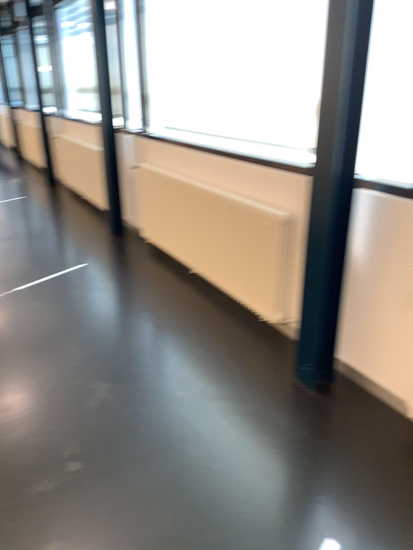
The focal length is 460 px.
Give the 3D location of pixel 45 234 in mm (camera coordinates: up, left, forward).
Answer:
(378, 1743, 4957)

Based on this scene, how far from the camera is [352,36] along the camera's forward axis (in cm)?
195

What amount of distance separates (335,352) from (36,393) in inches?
65.9

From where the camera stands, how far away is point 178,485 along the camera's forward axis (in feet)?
6.28

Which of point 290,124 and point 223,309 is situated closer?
point 290,124

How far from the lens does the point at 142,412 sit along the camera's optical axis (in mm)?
2355

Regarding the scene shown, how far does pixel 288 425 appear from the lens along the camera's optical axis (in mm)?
2260

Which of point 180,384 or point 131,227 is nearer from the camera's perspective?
point 180,384

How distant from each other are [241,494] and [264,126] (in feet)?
5.41

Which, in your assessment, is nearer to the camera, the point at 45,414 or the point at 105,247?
the point at 45,414

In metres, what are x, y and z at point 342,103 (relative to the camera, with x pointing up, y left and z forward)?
(0.75, -0.62, 2.07)

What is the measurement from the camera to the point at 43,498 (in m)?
1.86

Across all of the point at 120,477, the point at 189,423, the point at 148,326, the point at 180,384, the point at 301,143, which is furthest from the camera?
the point at 148,326

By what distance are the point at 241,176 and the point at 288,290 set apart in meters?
0.99

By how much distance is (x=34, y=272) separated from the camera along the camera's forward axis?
405cm

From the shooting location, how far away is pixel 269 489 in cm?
190

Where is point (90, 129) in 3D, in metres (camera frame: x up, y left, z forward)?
(1.48, 1.22, 4.82)

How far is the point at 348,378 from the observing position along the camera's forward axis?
2525 millimetres

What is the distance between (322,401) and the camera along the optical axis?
2436mm

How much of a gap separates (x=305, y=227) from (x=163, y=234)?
1.87 meters

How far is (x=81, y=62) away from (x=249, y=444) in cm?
411

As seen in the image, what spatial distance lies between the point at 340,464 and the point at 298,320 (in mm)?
724

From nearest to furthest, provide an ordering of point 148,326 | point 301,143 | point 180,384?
1. point 301,143
2. point 180,384
3. point 148,326
